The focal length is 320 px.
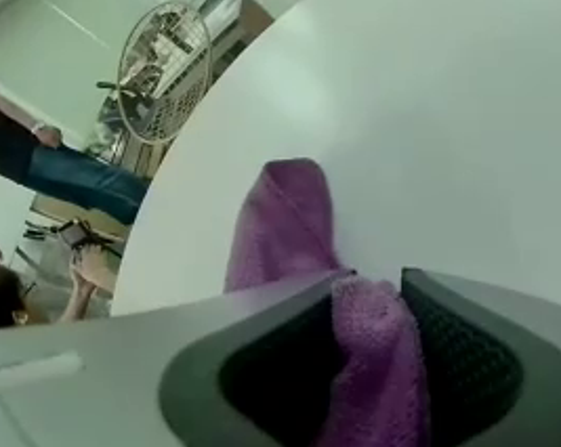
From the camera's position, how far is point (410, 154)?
138 millimetres

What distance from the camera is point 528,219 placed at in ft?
0.300

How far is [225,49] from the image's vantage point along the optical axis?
52.42 inches

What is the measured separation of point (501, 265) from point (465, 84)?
86mm

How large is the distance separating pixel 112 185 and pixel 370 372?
2.124m

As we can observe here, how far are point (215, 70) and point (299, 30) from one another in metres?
1.343

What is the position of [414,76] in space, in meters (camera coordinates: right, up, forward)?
(0.071, 0.078, 0.147)

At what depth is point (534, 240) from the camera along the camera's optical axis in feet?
0.292

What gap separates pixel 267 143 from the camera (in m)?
0.242

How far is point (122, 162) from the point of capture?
3.229m

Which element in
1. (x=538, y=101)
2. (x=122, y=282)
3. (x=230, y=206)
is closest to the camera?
(x=538, y=101)

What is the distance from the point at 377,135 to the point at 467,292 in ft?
0.328

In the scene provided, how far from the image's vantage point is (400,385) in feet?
0.316

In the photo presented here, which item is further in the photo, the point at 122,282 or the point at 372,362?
the point at 122,282

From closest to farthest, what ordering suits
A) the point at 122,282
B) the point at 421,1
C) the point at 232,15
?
1. the point at 421,1
2. the point at 122,282
3. the point at 232,15

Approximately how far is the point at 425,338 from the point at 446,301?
0.020m

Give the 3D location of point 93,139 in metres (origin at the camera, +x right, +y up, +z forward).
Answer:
(-1.921, 0.718, 3.139)

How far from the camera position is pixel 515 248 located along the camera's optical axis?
0.094 meters

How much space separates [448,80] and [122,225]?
2532 millimetres

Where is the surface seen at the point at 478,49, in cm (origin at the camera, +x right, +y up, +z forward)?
(9.6, 8.3, 11.8)

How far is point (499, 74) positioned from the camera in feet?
0.352

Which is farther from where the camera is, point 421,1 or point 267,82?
point 267,82

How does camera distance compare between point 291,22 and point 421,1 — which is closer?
point 421,1
